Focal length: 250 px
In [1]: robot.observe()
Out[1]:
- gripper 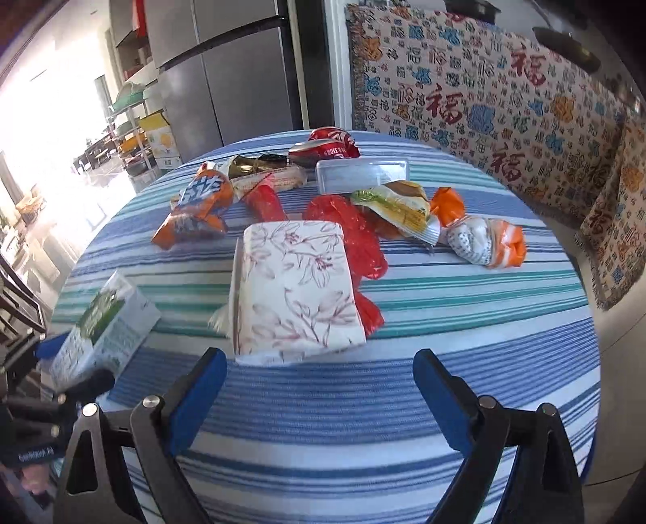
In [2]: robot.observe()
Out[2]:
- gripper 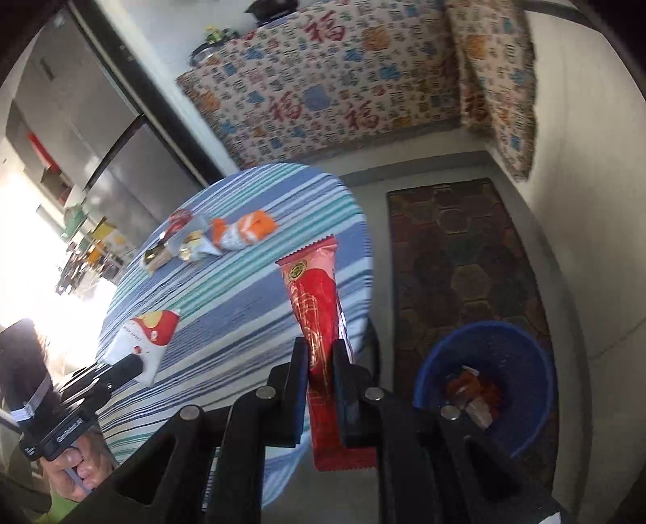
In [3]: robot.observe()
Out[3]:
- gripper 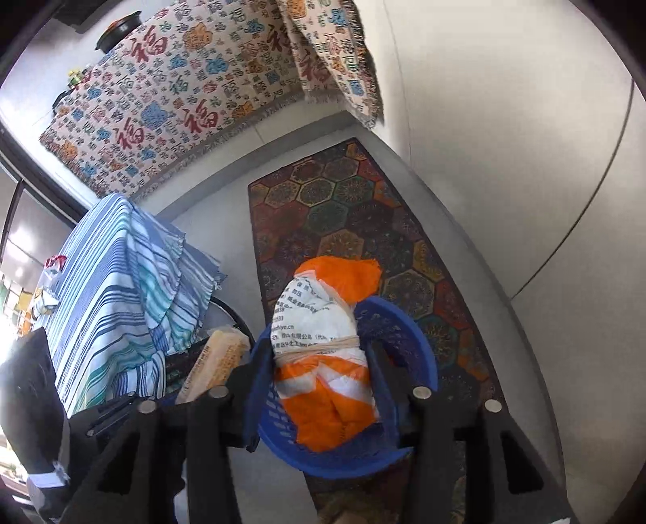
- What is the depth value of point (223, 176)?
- 93.9 centimetres
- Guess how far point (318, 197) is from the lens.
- 78.8 centimetres
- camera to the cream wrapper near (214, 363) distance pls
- 15.0 centimetres
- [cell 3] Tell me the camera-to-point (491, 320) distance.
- 45.4 centimetres
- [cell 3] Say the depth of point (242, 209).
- 89.7 centimetres
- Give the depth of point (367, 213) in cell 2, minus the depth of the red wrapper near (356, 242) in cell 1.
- 79.8 centimetres
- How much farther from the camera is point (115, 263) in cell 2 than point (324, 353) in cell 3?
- 157.3 centimetres
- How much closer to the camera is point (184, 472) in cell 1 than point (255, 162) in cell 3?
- 83.4 centimetres
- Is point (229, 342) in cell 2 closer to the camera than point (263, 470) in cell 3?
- yes
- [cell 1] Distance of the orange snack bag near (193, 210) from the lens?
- 19.0 centimetres
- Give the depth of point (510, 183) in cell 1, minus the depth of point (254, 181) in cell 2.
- 12.3 centimetres
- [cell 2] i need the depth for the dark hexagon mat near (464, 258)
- 69.6 centimetres
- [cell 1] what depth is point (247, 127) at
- 88.4 centimetres
